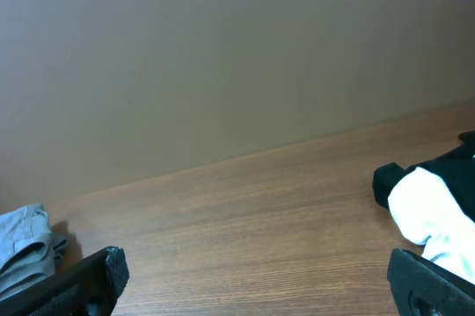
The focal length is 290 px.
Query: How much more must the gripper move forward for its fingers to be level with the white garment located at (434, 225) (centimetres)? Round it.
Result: 16 centimetres.
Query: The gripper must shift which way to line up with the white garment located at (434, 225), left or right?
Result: Right.
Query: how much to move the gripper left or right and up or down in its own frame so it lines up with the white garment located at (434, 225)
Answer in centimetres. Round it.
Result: 18 centimetres right, 11 centimetres down.
